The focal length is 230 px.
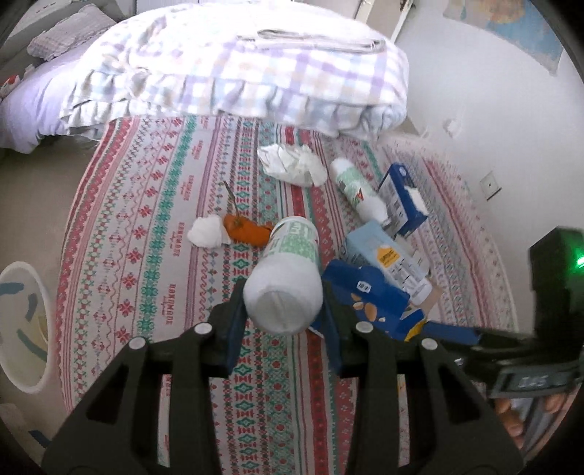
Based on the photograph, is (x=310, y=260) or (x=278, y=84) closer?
(x=310, y=260)

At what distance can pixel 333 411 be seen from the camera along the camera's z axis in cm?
15.1

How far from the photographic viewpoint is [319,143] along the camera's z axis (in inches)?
12.31

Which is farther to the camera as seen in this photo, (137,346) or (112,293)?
(112,293)

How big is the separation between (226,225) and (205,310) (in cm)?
8.1

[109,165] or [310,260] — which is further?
[109,165]

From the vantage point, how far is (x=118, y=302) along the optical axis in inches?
6.22

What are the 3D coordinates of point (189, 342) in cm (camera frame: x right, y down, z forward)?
(-3.3, 3.9, 6.8)

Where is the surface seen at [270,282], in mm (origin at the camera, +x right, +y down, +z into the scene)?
(-6, 21, 94)

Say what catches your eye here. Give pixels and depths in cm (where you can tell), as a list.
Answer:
- white bottle (285, 281): 9.3 cm
- white basket (22, 321)
- bed (153, 226): 20.2 cm

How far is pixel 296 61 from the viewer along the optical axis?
230 millimetres

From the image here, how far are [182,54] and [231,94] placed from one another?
0.384 feet

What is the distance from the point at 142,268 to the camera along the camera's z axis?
0.180 meters

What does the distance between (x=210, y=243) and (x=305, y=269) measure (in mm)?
126

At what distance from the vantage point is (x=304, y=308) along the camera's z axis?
0.303ft

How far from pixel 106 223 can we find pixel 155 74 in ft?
0.752

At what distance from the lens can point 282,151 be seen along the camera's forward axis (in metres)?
0.243

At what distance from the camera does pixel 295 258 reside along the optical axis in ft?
0.349
